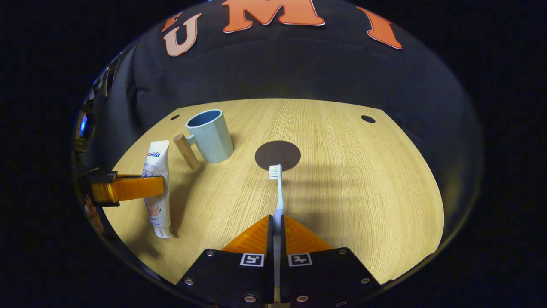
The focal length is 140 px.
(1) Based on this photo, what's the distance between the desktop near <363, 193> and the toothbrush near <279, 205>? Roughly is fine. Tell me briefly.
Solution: About 6 inches.
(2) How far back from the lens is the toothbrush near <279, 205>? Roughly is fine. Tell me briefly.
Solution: About 6 inches.
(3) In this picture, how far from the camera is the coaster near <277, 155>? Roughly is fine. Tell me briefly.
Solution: 10 inches or so.
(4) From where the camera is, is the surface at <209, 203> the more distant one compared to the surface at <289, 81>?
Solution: No
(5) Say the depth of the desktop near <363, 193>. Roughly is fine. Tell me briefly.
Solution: Depth: 7 inches.
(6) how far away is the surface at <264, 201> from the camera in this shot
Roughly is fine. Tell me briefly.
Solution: About 8 inches from the camera.
